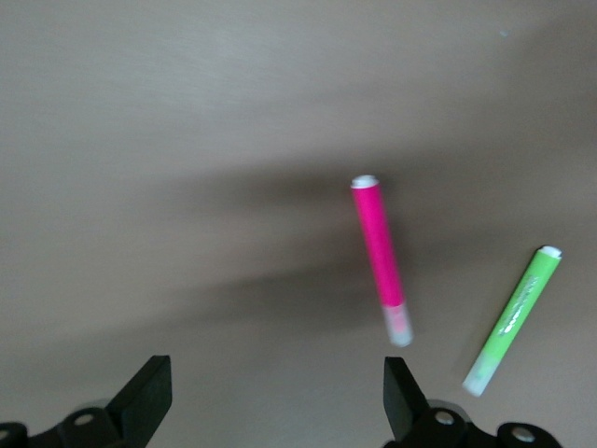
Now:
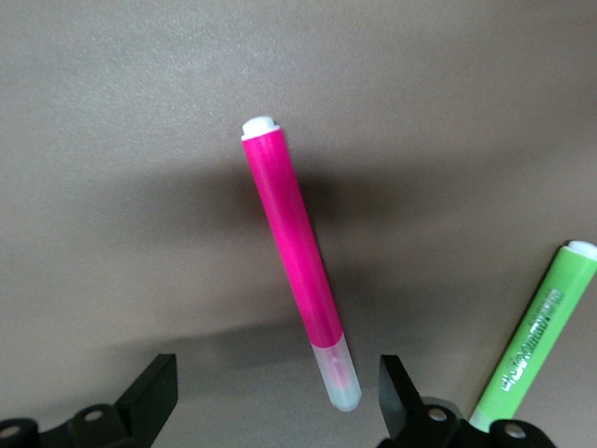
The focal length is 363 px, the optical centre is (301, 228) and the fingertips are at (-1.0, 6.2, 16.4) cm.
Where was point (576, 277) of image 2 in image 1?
[545, 268]
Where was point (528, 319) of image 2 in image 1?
[516, 294]
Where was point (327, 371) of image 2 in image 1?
[391, 321]
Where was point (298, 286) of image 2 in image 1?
[378, 269]
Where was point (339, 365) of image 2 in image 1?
[400, 318]
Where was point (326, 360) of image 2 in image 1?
[391, 314]
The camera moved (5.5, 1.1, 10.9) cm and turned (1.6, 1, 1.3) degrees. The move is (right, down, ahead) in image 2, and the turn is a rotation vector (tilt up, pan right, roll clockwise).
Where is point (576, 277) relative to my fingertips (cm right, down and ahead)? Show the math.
Match in image 1: (545, 268)
Lens distortion: small, but the shift is too small to rely on once the turn is undone
Depth by eye ≈ 16.1 cm
Right of the camera = (x - centre x) * depth / focal length = (576 - 301) * 16.1 / 363 = 12.2 cm
Down from the camera = (y - centre y) * depth / focal length = (277 - 228) * 16.1 / 363 = 2.2 cm
Offset = (right, down, depth) - fingertips = (12.2, 2.2, 16.1) - (-1.0, 6.2, 16.4) = (13.2, -4.0, -0.3) cm
Between the fingers? no
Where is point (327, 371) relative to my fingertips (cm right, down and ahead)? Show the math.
Match in image 1: (391, 321)
Lens distortion: small
Corrected for the turn = (391, 321) rotated by (-1.6, -1, -1.3) degrees = (387, 329)
Shift in x = 387 - 327 = 60 px
Pixels from centre = 387 - 301 = 86 px
Depth = (focal length * move right - pixels from centre * move ahead) / shift = (363 * 5.5 - 86 * 10.9) / 60 = (1996.5 - 937.4) / 60 = 1059.1 / 60 = 17.7 cm
Right of the camera = (x - centre x) * depth / focal length = (327 - 301) * 17.7 / 363 = 1.3 cm
Down from the camera = (y - centre y) * depth / focal length = (371 - 228) * 17.7 / 363 = 7.0 cm
Offset = (right, down, depth) - fingertips = (1.3, 7.0, 17.7) - (-1.0, 6.2, 16.4) = (2.3, 0.8, 1.3) cm
Between the fingers? maybe
